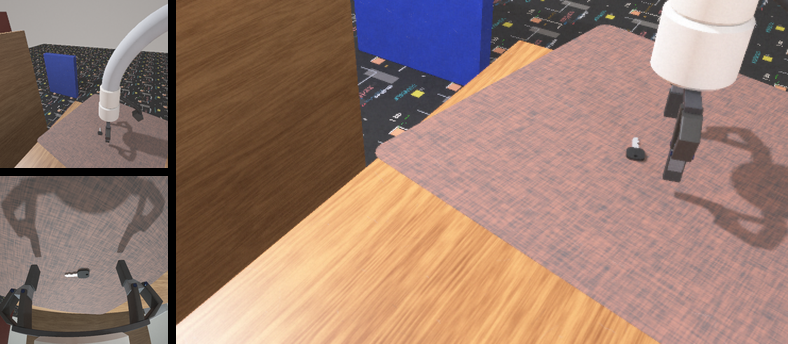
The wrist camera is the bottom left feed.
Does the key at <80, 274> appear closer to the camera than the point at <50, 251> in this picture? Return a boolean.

false

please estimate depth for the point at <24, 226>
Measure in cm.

about 9.8 centimeters

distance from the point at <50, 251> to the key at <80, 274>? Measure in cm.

about 5.8 centimeters

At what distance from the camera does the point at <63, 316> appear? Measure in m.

about 0.551 meters

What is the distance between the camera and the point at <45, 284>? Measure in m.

about 0.177 meters

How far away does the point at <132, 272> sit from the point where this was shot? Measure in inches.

about 6.8 inches

